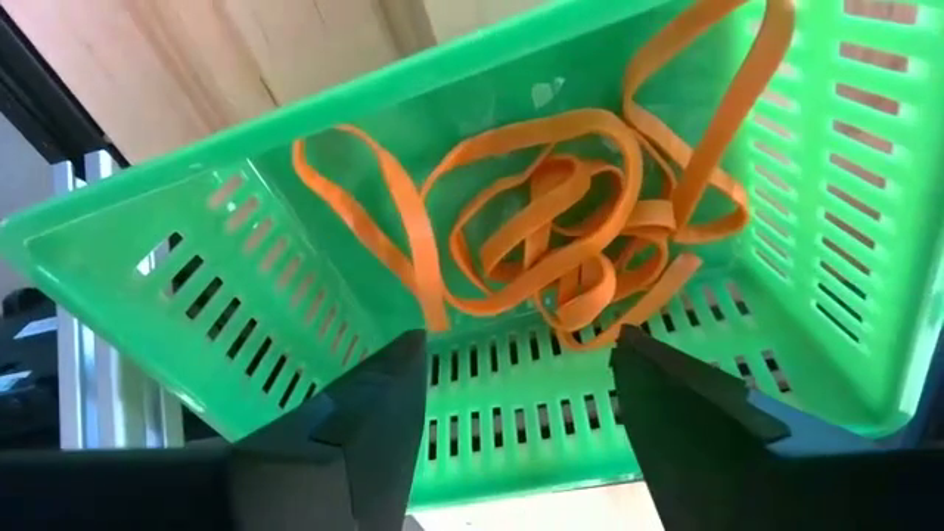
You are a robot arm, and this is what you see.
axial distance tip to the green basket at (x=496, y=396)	3.0 cm.
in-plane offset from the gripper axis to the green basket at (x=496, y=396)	Left: 0.6 cm and down: 3.5 cm.
